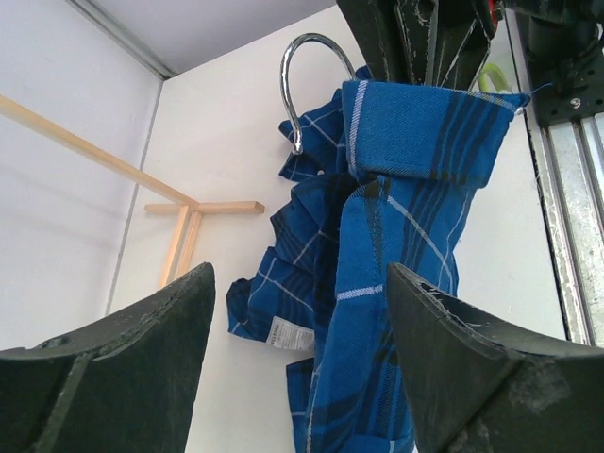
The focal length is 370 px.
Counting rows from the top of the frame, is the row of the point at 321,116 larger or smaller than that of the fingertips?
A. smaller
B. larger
A.
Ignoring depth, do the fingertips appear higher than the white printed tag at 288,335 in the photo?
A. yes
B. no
A.
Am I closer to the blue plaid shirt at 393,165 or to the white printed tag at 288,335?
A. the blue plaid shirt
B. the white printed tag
A.
